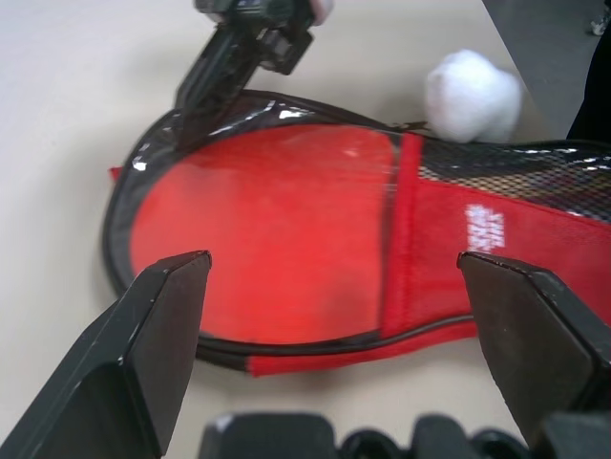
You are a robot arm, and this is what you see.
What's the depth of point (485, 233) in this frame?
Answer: 18.0 cm from the camera.
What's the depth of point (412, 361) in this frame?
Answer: 16.1 cm from the camera.
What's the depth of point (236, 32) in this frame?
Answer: 18.5 cm from the camera.
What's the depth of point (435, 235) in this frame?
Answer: 18.2 cm from the camera.
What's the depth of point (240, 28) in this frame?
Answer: 18.4 cm from the camera.
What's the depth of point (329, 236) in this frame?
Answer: 19.2 cm from the camera.
